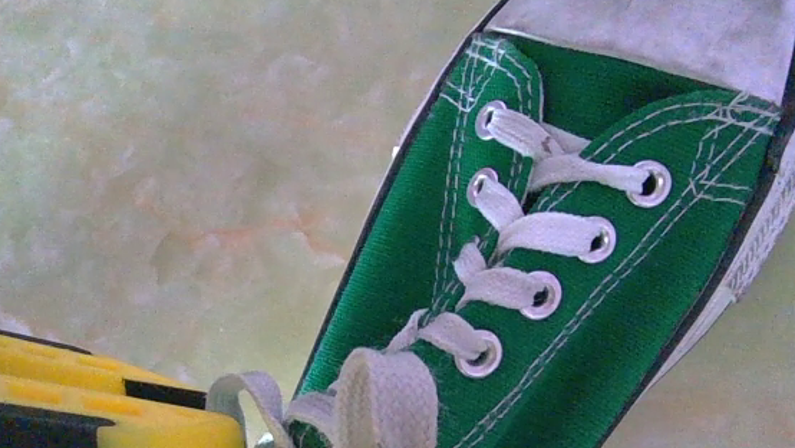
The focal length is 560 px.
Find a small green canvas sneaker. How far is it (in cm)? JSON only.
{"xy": [591, 188], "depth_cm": 11.5}
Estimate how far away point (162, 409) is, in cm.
10.2
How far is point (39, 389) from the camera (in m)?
0.094
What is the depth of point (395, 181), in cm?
14.8
